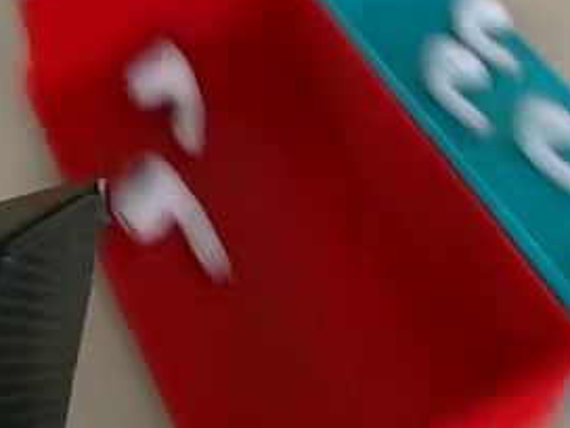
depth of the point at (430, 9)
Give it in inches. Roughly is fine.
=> 11
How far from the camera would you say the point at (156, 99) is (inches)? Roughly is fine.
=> 9
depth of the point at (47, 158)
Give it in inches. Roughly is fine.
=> 9
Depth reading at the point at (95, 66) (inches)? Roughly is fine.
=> 10
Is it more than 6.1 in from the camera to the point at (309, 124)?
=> Yep
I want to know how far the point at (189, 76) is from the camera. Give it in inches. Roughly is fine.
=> 9
